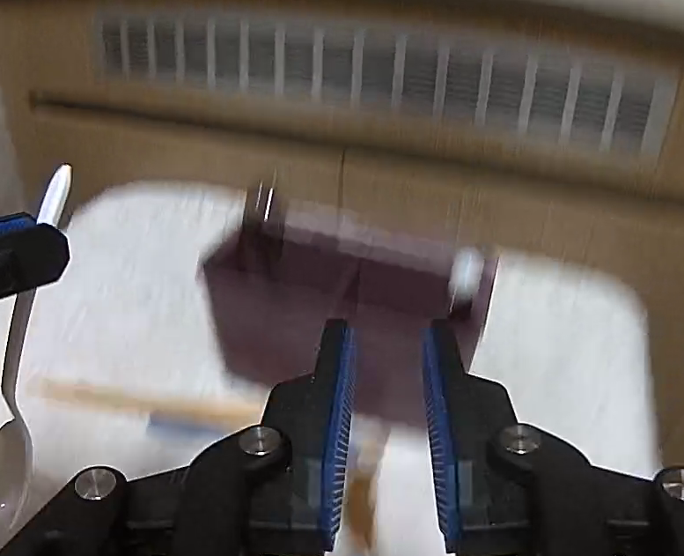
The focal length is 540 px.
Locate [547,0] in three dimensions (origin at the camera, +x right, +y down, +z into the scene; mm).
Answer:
(159, -212, 359)

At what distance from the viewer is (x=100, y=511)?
0.234 feet

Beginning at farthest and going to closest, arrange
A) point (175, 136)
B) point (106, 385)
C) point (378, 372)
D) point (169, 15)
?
point (175, 136) > point (169, 15) > point (106, 385) > point (378, 372)

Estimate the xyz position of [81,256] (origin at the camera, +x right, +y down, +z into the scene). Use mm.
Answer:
(-278, -14, 534)

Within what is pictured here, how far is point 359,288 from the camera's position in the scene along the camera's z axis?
1.293ft

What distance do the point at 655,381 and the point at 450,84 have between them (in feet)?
1.373

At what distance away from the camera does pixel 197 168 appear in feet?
1.892

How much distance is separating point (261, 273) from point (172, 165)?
0.832ft

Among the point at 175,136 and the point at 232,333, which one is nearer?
the point at 232,333

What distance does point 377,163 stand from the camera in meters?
0.507

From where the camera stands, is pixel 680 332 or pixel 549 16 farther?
pixel 680 332

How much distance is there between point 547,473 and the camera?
0.249 feet

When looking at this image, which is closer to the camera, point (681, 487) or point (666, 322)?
point (681, 487)

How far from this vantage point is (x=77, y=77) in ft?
1.828

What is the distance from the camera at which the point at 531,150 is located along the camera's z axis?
0.442 m

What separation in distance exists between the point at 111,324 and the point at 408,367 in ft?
0.927

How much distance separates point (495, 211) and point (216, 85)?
29.7 cm

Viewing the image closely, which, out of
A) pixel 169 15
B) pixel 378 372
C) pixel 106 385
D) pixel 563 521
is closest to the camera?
pixel 563 521

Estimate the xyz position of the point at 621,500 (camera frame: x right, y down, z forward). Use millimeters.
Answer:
(43, 37, 73)

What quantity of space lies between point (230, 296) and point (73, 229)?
0.334 meters

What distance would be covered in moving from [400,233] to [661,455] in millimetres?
491

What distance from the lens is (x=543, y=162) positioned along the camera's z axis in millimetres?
445

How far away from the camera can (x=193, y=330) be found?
0.462m
